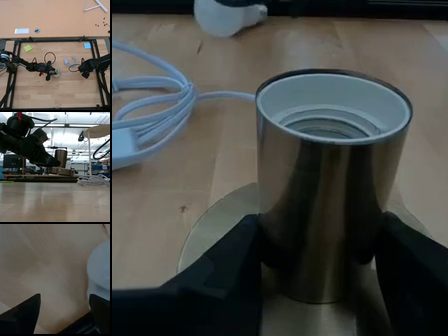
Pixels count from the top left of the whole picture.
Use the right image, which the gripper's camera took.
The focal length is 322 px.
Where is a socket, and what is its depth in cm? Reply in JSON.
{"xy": [332, 180], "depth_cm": 7.3}
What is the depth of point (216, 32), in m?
0.397
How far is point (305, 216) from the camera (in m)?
0.080
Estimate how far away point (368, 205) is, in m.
0.080
